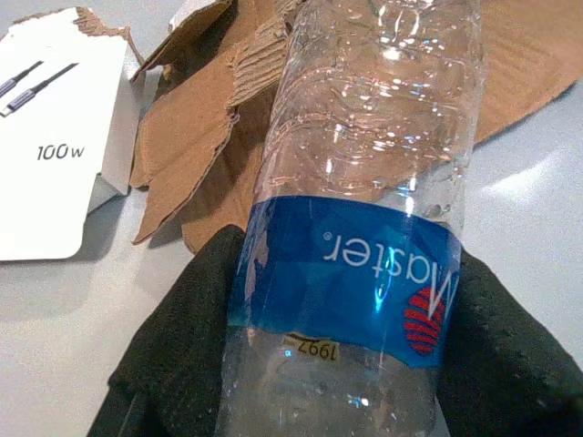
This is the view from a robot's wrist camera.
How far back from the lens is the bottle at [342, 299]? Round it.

6cm.

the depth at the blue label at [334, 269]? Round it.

About 7cm.

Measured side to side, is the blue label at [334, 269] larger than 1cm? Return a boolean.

true

